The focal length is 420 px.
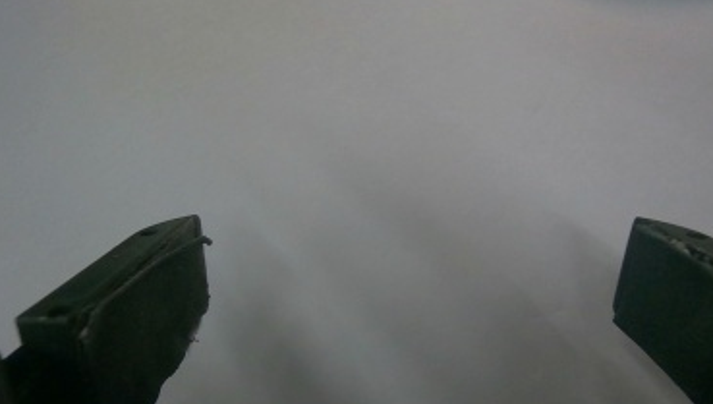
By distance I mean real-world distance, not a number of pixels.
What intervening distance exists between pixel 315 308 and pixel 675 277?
83mm

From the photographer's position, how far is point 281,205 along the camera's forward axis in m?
0.136

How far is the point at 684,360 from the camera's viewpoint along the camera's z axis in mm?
70

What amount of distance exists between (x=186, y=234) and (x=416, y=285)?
6.4cm

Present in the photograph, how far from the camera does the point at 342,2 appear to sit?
191 millimetres

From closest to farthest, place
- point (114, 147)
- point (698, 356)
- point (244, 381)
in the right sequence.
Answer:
point (698, 356)
point (244, 381)
point (114, 147)

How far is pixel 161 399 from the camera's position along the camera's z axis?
4.30 inches

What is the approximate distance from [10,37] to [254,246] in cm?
16.9

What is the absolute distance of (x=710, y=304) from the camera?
0.215 feet

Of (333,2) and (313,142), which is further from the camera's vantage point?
(333,2)

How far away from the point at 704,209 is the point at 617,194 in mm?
25

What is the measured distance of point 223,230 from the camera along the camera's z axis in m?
0.133

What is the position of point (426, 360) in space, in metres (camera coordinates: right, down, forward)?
(0.018, 0.041, 0.107)

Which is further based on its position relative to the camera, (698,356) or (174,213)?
(174,213)

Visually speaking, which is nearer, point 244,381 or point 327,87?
point 244,381

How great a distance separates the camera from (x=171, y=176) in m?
0.146

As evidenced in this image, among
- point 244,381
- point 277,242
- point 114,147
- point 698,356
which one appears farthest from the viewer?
point 114,147

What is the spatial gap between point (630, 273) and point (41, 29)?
9.84 inches

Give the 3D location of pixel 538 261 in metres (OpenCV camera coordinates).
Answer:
(0.052, 0.017, 0.119)

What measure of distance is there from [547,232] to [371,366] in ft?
0.211

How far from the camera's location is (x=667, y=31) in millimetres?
165

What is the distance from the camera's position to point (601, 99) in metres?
0.149

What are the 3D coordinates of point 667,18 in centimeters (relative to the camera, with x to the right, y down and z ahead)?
(12.7, -7.5, 16.9)
